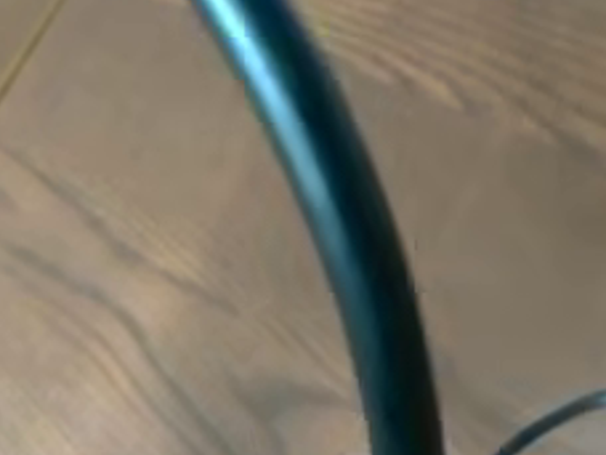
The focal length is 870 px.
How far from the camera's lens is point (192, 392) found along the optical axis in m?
0.58

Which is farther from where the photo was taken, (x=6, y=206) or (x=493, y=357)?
(x=6, y=206)

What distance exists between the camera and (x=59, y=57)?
2.804ft

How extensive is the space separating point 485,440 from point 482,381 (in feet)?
0.10

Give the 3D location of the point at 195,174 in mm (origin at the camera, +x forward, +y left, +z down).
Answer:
(665, 78, -39)

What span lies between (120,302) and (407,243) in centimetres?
24.9

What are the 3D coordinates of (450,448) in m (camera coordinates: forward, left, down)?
(0.445, -0.078, 0.116)

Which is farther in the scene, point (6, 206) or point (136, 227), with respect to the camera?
point (6, 206)

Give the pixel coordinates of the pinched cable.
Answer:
(336, 238)

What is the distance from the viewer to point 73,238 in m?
0.73

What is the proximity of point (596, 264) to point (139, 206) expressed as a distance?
380 millimetres

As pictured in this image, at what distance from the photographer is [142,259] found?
0.67m

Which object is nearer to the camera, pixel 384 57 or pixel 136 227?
pixel 384 57

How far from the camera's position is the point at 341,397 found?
50.3 centimetres

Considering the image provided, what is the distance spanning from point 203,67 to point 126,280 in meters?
0.18

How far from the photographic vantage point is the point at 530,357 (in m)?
0.44

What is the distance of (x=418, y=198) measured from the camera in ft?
1.72

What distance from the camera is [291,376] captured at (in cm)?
53.3
